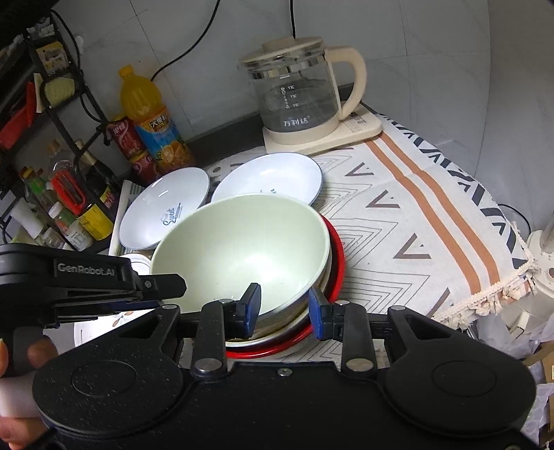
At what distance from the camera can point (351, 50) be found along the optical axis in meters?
0.349

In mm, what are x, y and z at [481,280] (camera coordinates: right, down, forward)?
(224, 59, 227)

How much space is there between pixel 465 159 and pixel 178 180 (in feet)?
3.250

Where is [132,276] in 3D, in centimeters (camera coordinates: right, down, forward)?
(-8.2, 2.6, 12.0)

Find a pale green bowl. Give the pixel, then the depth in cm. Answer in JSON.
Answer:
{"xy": [242, 242], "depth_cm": 24.3}

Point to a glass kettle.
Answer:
[298, 97]

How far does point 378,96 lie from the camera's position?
0.585m

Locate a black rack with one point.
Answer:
(52,104)

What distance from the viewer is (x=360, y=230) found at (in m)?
0.315

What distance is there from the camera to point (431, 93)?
0.595 m

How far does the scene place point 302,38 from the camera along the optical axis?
0.365 m

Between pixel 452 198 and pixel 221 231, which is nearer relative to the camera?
pixel 221 231

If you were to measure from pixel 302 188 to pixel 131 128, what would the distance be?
1.297 ft

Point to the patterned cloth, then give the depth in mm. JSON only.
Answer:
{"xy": [398, 225], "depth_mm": 303}

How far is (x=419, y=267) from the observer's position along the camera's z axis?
0.262 meters

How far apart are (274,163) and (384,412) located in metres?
0.414

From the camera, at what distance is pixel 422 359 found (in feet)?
0.175

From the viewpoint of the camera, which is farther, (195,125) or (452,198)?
(195,125)

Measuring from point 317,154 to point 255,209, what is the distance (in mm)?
250

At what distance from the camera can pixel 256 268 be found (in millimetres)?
238

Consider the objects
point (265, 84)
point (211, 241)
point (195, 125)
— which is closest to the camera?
point (211, 241)

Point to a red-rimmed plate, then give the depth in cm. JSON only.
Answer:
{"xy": [339, 263], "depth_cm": 19.2}
